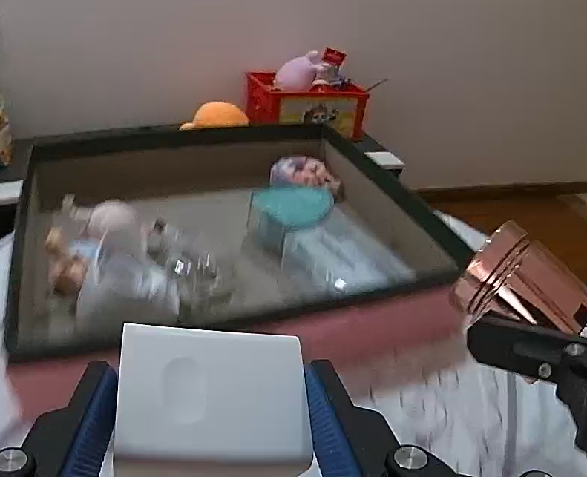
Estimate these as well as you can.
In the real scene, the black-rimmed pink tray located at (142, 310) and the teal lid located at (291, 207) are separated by 15 centimeters, point to point.
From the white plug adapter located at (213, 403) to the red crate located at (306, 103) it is 124 centimeters.
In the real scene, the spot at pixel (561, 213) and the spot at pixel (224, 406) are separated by 267 centimeters, point to point.
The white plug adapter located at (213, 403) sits 10 centimeters from the camera.
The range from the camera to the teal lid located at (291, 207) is 34 centimeters.
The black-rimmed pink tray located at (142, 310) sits 23 centimeters from the camera.
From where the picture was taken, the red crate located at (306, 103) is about 126 centimeters away.
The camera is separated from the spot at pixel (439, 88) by 170 centimeters.
